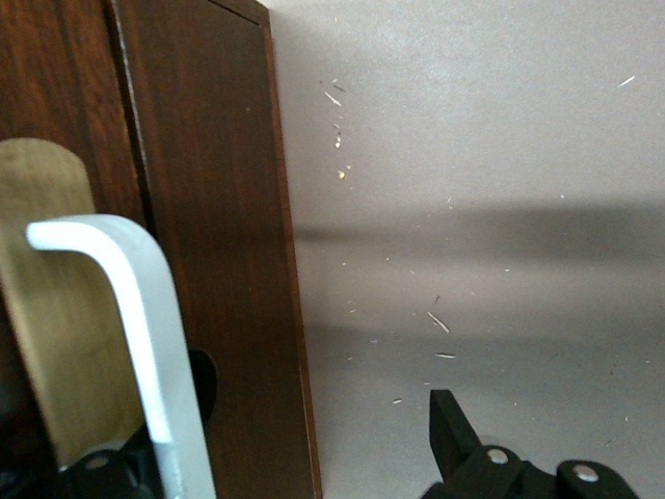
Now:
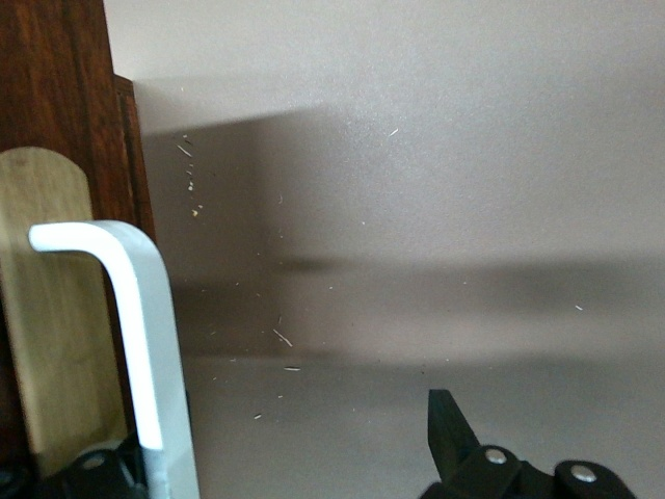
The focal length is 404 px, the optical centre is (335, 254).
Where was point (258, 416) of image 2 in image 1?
[397, 401]
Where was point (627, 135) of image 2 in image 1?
out of view
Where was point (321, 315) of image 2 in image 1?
[490, 300]
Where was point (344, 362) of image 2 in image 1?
[512, 353]
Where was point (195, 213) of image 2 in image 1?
[342, 175]
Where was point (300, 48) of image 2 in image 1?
out of view
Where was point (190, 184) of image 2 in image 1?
[338, 140]
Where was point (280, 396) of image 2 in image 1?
[426, 382]
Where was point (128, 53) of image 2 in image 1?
out of view
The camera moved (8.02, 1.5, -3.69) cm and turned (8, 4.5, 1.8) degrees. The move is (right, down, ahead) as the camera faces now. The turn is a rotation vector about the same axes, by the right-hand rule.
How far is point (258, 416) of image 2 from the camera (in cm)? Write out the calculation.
Same point in image 1: (397, 401)
Lens distortion: small
Corrected for the turn = (397, 401) rotated by (-8, -4.5, -1.8) degrees = (373, 465)
Shift in x = 373 - 258 = 115 px
Pixels from centre = 373 - 335 = 38 px
Depth = (focal length * move right - pixels from centre * move ahead) / shift = (404 * 8.02 - 38 * (-3.69)) / 115 = (3240.08 - (-140.22)) / 115 = 3380.3 / 115 = 29.4 cm
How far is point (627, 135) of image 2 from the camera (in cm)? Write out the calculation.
Same point in image 1: out of view, so can't triangulate
Estimated depth: about 20.4 cm
